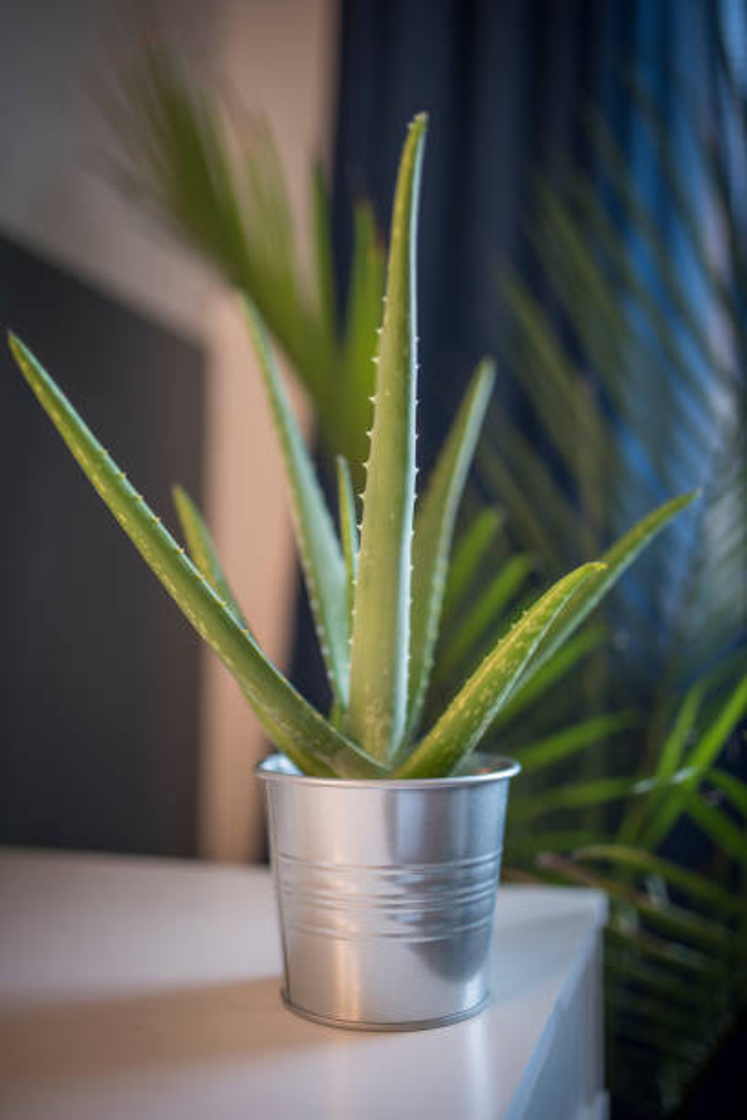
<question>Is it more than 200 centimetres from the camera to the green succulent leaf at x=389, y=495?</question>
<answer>no</answer>
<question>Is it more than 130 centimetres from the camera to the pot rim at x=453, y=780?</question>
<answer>no</answer>
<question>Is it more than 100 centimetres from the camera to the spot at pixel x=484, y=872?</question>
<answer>no</answer>
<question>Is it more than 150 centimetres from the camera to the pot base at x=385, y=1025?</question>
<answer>no</answer>
